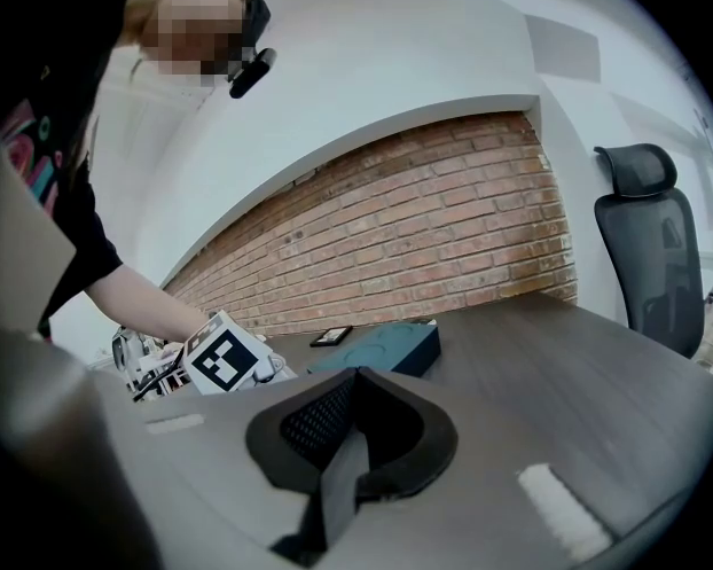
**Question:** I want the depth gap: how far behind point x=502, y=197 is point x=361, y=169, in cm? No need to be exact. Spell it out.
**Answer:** fifteen centimetres

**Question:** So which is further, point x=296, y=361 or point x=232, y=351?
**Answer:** point x=296, y=361

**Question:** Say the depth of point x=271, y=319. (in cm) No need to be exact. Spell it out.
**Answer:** eighty-six centimetres

